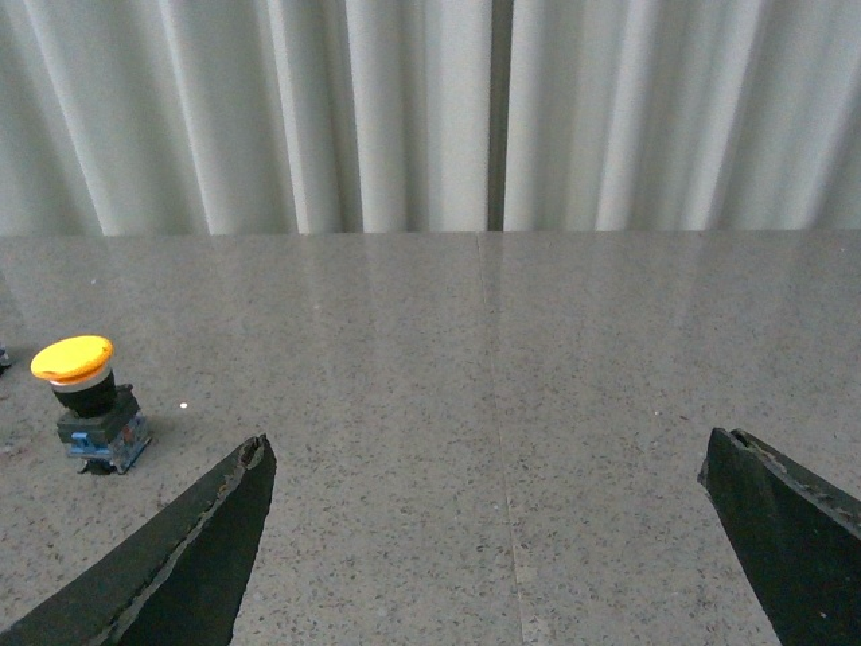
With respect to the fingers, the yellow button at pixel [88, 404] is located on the left.
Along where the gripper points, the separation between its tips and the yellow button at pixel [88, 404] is 157 millimeters.
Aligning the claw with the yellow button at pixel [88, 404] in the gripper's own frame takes 198 millimeters to the left and 114 millimeters down.
